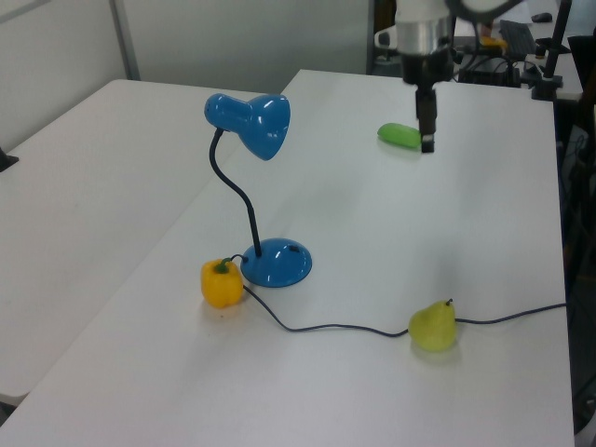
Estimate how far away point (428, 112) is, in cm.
92.0
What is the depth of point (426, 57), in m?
0.959
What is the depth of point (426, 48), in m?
0.889
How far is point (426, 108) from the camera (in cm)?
91.0
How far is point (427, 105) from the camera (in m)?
0.908
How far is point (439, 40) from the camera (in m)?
0.885
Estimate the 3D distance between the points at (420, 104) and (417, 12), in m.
0.139
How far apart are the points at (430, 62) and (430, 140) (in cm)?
12.5
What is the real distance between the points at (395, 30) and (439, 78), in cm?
10.5
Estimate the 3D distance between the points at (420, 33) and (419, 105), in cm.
10.9
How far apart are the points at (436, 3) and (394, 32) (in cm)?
8.1
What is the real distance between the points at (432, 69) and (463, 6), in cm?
14.6
